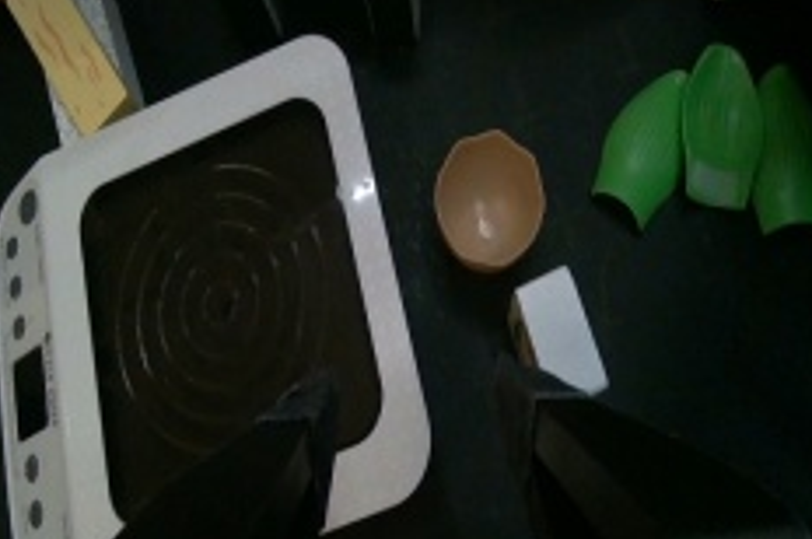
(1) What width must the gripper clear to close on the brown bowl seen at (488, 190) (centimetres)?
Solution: Approximately 4.3 cm
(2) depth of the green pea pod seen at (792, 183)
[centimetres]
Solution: Approximately 22.3 cm
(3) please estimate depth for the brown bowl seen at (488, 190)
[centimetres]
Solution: Approximately 23.1 cm
